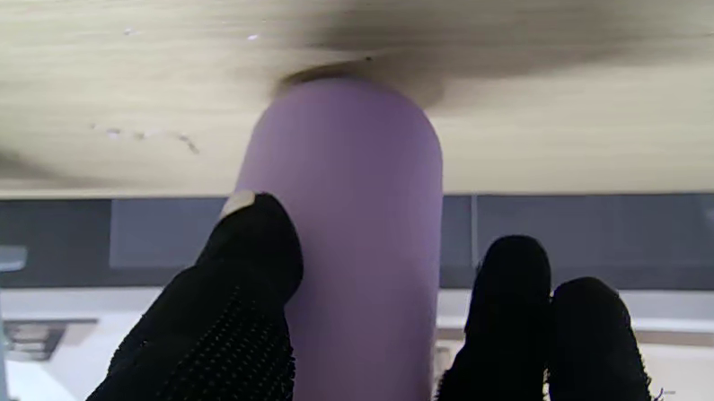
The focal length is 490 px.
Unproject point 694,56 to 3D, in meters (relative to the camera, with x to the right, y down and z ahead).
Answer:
(0.097, -0.041, 0.155)

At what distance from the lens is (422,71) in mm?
159

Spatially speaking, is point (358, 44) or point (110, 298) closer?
point (358, 44)

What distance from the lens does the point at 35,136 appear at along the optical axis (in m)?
0.223

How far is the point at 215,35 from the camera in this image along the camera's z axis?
0.421ft

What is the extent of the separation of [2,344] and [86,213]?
0.235 meters

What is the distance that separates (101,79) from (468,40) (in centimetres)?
11.2

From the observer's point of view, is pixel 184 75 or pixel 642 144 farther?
pixel 642 144

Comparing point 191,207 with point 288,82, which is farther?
point 191,207

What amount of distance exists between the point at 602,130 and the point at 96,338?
49.4 cm

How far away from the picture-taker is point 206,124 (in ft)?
0.684

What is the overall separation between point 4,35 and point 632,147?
284mm

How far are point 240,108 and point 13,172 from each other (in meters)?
0.229

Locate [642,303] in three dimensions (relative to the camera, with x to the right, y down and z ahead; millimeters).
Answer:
(258, 95, 467)

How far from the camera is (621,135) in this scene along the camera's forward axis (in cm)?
24.9

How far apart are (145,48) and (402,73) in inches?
3.04

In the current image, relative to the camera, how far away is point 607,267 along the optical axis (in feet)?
1.546

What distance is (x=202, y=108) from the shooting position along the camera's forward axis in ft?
0.610

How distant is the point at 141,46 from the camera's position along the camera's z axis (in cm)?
13.2

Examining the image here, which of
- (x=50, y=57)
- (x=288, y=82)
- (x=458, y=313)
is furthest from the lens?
(x=458, y=313)

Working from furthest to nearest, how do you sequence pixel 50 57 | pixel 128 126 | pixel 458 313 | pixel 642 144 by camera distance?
pixel 458 313, pixel 642 144, pixel 128 126, pixel 50 57

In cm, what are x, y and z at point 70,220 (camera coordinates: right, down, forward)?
(-31.1, 2.1, 50.6)

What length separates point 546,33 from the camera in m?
0.135
